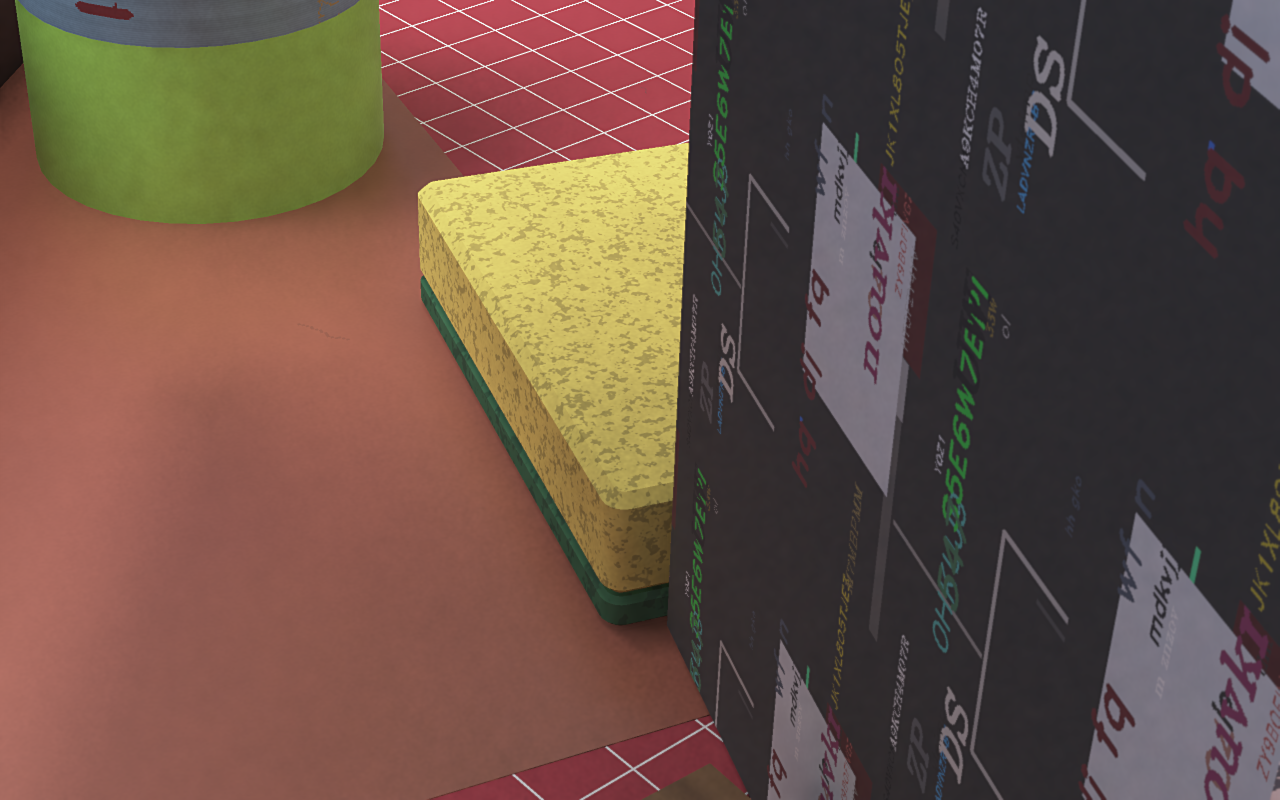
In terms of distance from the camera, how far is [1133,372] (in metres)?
0.19

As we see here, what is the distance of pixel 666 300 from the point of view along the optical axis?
15.54 inches

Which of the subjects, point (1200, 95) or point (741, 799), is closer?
point (1200, 95)

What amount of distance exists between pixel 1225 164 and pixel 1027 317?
0.04 meters

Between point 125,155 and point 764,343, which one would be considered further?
point 125,155

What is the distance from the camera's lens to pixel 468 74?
52.8 cm

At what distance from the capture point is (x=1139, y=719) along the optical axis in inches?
7.98

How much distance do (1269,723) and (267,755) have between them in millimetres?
188

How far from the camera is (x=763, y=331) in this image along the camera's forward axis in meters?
0.29

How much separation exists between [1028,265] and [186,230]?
284mm

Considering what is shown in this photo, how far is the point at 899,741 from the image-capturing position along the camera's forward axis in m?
0.26

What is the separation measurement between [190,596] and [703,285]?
0.11 meters

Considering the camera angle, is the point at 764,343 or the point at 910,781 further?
the point at 764,343

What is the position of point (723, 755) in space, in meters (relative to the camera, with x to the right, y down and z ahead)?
(0.013, 0.054, 0.337)

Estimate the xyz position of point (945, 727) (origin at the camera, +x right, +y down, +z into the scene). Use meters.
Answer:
(0.034, 0.037, 0.249)

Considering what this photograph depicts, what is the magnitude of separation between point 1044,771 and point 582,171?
0.23m

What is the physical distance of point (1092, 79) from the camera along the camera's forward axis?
194 millimetres

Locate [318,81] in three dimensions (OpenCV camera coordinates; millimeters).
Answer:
(-66, -66, 460)

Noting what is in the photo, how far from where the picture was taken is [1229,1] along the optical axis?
0.17m

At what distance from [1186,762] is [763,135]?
0.367 ft

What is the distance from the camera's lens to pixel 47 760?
1.087 feet

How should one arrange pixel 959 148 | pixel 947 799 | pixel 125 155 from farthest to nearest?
1. pixel 125 155
2. pixel 947 799
3. pixel 959 148

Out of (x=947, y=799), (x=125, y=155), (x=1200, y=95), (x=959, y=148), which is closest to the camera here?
(x=1200, y=95)
